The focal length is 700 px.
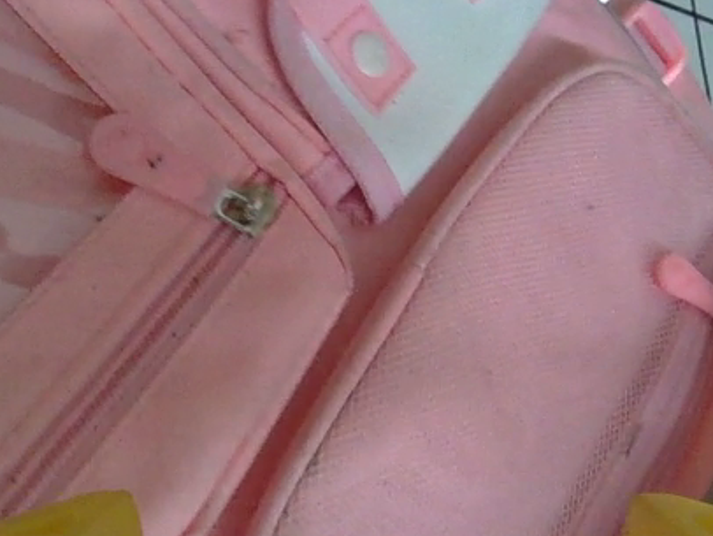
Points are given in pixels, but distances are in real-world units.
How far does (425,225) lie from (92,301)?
0.093 metres

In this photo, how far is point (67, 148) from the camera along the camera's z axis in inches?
6.03

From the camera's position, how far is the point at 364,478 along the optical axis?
170 millimetres

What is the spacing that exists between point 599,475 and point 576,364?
0.035 metres

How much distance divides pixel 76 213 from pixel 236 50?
5.9 centimetres

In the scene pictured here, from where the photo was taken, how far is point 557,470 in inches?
8.05

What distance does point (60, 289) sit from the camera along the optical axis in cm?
14.6

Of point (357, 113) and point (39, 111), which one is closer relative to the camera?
point (39, 111)

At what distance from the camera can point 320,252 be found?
0.580 feet

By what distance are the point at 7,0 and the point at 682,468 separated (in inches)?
9.13

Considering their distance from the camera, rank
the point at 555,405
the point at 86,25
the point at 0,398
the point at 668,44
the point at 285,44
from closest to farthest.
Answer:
the point at 0,398, the point at 86,25, the point at 285,44, the point at 555,405, the point at 668,44

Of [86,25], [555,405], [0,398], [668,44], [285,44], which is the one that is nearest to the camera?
[0,398]

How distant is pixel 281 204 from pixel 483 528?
10.3cm

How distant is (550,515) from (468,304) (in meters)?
0.067

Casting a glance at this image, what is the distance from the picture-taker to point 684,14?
40.9 cm

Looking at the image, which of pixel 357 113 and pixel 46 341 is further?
pixel 357 113

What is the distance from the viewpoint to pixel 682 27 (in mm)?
406

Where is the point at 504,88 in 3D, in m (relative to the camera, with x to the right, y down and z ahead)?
(0.048, -0.058, 0.226)

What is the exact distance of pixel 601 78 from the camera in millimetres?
230

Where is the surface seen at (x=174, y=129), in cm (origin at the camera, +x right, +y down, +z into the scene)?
(-4.3, -3.3, 16.6)

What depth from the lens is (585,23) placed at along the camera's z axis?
254 mm

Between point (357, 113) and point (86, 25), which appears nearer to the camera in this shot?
point (86, 25)

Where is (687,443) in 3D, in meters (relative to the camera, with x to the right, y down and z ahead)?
(0.110, 0.059, 0.228)
